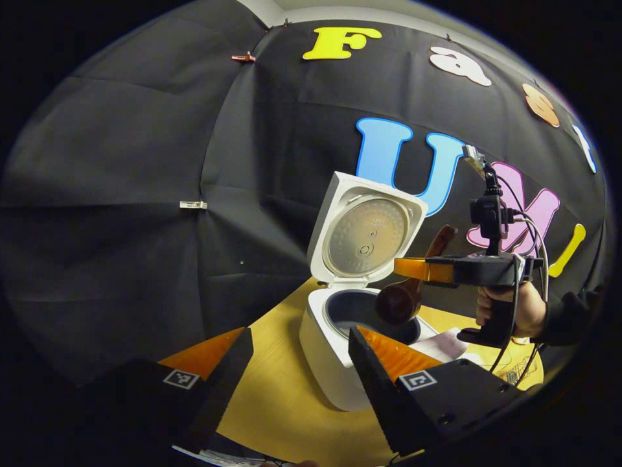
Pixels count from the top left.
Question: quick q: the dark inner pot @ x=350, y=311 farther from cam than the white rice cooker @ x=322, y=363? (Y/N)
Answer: Y.

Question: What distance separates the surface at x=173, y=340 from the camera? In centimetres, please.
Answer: 55 cm.

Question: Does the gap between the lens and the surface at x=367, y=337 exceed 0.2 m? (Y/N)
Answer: N.

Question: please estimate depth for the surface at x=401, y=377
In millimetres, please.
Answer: 65 mm.

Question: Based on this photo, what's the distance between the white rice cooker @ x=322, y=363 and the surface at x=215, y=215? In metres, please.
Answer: 0.62 m.

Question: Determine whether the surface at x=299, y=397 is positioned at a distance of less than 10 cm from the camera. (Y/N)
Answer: N.

